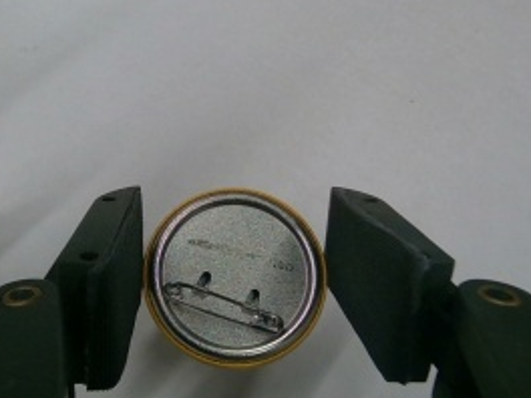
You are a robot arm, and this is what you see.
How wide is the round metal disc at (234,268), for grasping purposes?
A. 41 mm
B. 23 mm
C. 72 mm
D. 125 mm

A. 41 mm

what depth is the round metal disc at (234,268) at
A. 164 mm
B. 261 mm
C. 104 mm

C. 104 mm

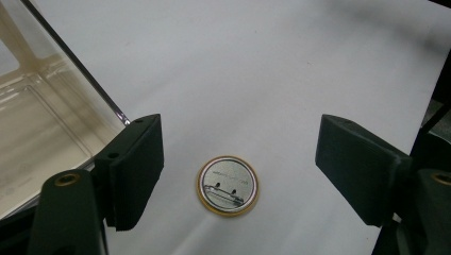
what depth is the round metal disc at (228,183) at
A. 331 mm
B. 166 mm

B. 166 mm

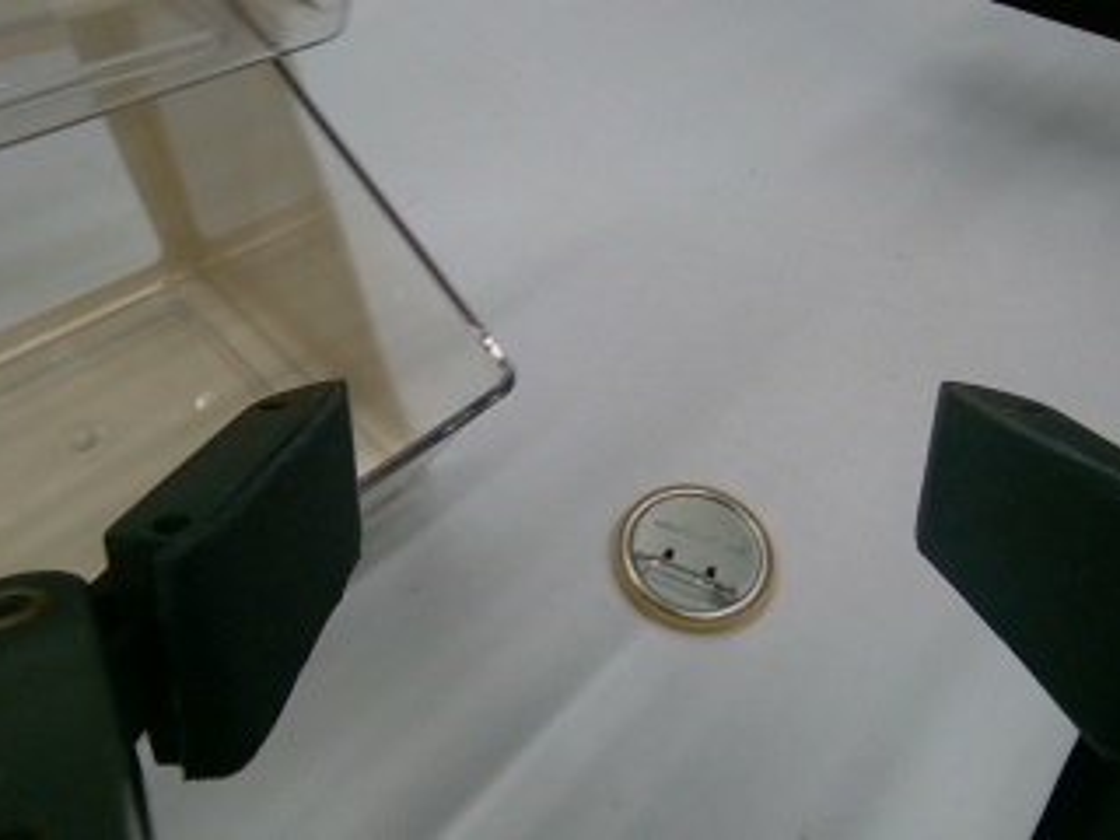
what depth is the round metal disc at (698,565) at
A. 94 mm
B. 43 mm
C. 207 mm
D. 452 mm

C. 207 mm

